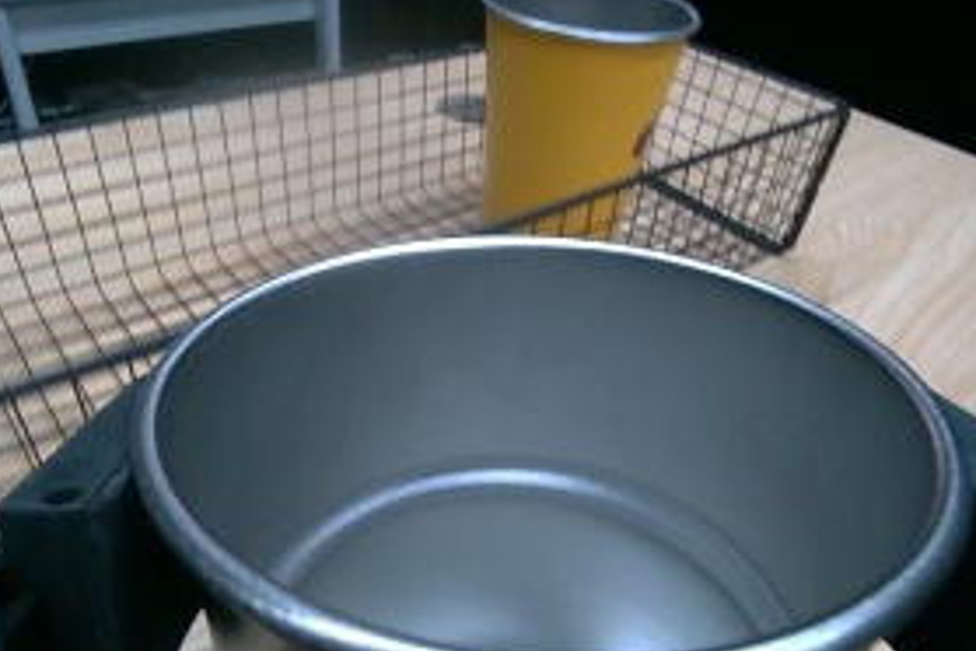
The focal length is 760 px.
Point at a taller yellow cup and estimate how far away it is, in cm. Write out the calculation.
Pixel: (585, 71)
Opposite edges: (488, 98), (662, 98)
Size in the image = 662 − 488 = 174 px
True size ≈ 6.8 cm
Distance = focal length × true size ÷ size in the image = 760 × 6.8 ÷ 174 = 29.7 cm
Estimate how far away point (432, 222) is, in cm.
38.3
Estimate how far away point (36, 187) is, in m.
0.39
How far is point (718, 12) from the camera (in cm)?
123.7
